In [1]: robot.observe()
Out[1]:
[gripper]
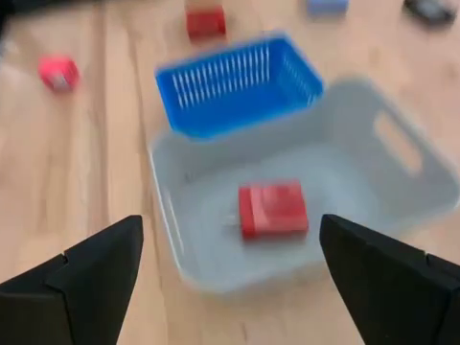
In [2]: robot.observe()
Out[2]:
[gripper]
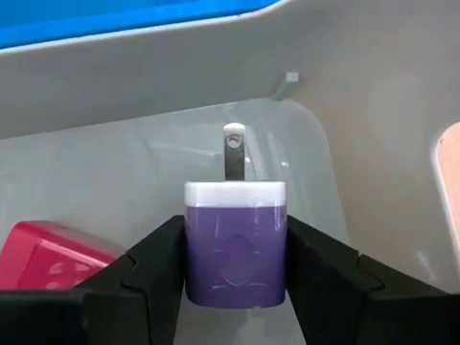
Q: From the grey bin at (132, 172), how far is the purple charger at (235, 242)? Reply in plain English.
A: That's roughly 57 mm.
